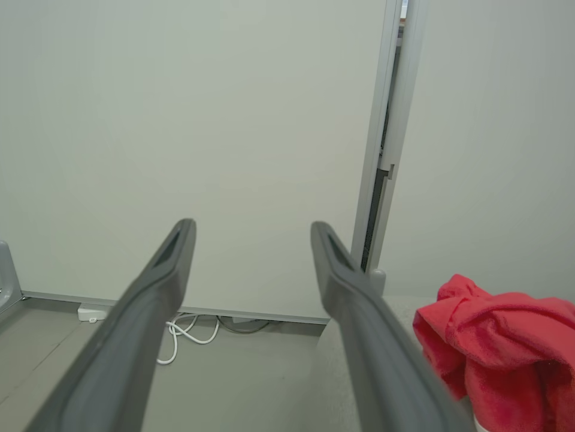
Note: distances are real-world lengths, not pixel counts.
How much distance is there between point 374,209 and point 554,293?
0.508 m

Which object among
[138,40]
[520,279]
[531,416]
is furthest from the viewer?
[520,279]

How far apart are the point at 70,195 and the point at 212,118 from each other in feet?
1.401

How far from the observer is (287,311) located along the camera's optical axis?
806mm

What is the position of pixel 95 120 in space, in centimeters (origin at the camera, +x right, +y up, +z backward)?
(-44.5, 22.2, -62.6)

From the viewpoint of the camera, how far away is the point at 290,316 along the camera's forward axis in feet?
2.666

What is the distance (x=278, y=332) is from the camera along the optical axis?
2.809 ft

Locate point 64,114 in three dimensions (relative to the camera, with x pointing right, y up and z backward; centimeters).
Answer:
(-52.0, 23.8, -62.0)

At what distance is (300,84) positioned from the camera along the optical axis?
611 mm

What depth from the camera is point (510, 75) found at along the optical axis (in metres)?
0.603

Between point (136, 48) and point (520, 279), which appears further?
point (520, 279)

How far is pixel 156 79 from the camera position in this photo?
0.600 meters

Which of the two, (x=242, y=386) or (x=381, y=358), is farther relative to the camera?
(x=242, y=386)

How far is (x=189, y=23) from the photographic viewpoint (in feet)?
1.856

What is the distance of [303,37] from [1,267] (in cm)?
100.8

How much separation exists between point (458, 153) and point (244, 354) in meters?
0.703

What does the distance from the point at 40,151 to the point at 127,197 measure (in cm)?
24.2

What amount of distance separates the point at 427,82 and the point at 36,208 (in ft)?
3.227

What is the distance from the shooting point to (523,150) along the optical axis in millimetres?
655

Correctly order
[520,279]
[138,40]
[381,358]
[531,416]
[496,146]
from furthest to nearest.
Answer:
[520,279] → [496,146] → [138,40] → [531,416] → [381,358]

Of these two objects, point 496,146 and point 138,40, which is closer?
point 138,40

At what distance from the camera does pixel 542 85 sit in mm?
609

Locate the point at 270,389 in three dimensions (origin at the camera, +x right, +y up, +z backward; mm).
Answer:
(-42, -405, -681)
